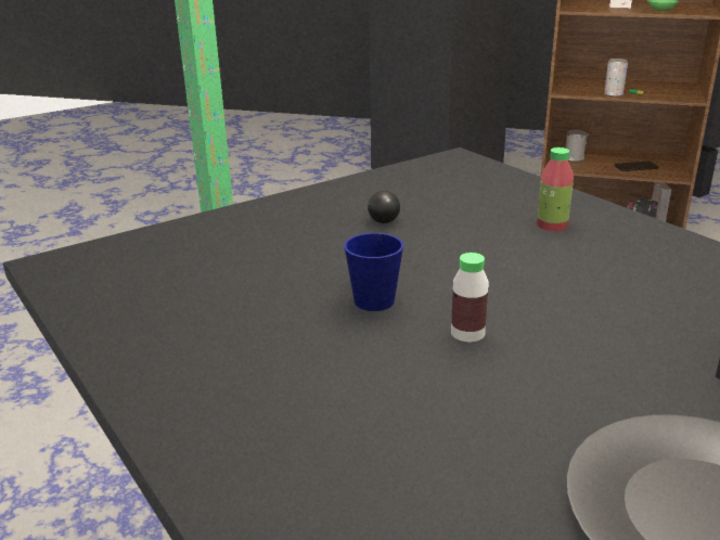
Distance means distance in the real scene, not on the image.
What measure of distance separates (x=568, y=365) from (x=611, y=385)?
0.188ft

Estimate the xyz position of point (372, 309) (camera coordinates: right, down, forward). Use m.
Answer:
(0.017, 0.055, 1.031)

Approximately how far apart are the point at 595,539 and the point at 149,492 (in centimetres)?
42.3

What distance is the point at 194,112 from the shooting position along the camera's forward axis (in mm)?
2652

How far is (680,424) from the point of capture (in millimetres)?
780

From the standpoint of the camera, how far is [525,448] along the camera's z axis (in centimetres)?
77.4

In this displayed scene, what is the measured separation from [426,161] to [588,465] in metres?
0.973

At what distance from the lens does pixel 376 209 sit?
1.272m

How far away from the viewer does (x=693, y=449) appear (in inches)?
29.75

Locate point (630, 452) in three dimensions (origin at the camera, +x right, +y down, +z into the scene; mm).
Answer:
(274, 185, 751)

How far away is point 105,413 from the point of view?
0.842 meters

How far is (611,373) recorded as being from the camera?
890 millimetres

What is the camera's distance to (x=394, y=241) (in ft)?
3.413

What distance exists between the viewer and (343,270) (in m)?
1.145

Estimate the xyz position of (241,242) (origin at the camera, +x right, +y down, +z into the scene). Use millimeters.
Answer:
(-197, -46, 1244)

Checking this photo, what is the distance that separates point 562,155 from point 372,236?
1.241 ft
